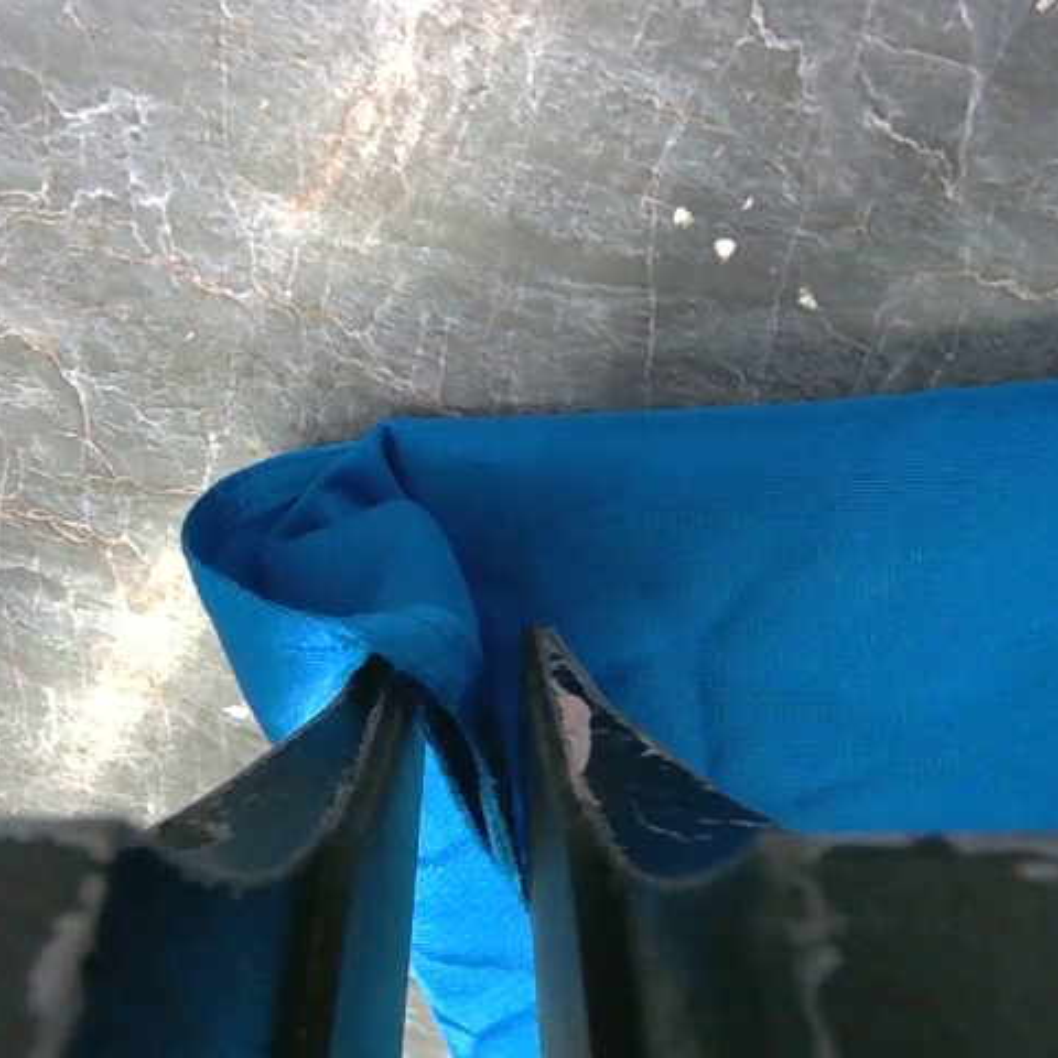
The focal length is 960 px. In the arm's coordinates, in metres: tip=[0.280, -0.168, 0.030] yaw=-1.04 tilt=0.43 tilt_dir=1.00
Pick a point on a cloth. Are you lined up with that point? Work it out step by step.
Cloth: at (999, 607)
Going straight down, the gripper lands at: (467, 650)
Offset right in the image ≈ 0.079 m
Offset up in the image ≈ 0.010 m
Image right, in the arm's axes = (cos(yaw), sin(yaw)) = (cos(-1.04), sin(-1.04)) = (0.506, -0.862)
Image up, in the arm's axes = (-sin(yaw), cos(yaw)) = (0.862, 0.506)
Move = offset right * image right + offset up * image up = 0.079 * (0.506, -0.862) + 0.010 * (0.862, 0.506) = (0.049, -0.063) m
New position = tip + move = (0.280, -0.168) + (0.049, -0.063) = (0.329, -0.231) m
Distance to move = sqrt(0.049^2 + (-0.063)^2) = 0.080 m
Lined up (within 0.02 m)? 0.080 >= 0.02, so no
